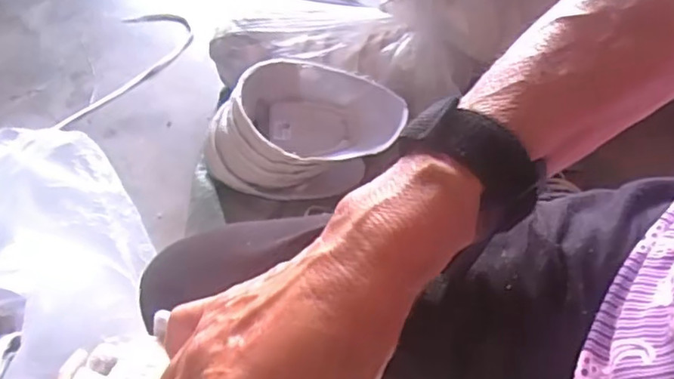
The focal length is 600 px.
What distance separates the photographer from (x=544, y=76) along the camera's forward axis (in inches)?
9.05

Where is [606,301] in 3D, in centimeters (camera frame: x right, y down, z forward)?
(13.8, 5.8, 30.9)

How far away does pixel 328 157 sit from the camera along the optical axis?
766 mm

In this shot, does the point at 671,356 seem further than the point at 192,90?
No

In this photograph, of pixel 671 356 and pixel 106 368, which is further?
pixel 106 368

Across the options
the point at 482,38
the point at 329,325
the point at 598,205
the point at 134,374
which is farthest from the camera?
the point at 482,38

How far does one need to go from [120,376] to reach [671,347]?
0.816ft

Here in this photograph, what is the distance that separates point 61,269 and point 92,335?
5.9 cm

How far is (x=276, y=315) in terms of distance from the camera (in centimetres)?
21.9

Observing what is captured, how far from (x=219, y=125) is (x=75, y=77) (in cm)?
37.0

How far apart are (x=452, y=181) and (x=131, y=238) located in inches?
14.17

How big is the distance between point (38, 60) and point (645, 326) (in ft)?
3.48

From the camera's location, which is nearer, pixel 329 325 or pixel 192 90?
pixel 329 325

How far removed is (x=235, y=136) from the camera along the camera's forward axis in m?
0.79

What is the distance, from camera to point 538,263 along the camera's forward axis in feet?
1.05

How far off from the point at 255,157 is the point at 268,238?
43.4 centimetres

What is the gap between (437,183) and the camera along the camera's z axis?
0.734 ft

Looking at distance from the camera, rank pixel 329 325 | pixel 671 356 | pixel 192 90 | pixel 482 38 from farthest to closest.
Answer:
pixel 192 90 > pixel 482 38 > pixel 671 356 > pixel 329 325

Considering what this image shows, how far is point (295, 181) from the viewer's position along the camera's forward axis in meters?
0.82

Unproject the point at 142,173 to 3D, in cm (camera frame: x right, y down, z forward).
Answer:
(-29.4, -2.5, 91.1)

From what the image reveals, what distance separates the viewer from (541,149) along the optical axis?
0.778 ft

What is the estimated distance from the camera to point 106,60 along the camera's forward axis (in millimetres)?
1069

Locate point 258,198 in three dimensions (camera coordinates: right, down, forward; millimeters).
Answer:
(-108, 12, 828)
